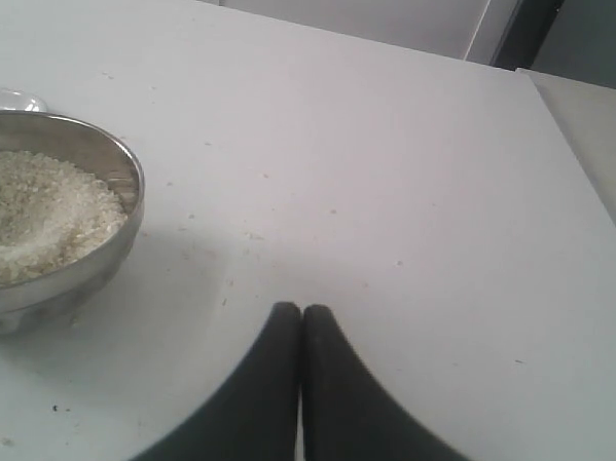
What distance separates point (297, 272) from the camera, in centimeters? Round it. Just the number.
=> 36
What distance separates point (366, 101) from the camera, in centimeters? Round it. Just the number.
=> 57
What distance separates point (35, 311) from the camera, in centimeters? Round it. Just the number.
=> 24
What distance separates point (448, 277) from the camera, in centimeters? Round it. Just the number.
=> 38
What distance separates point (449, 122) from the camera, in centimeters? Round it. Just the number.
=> 57
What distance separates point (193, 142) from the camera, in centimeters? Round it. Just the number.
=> 45
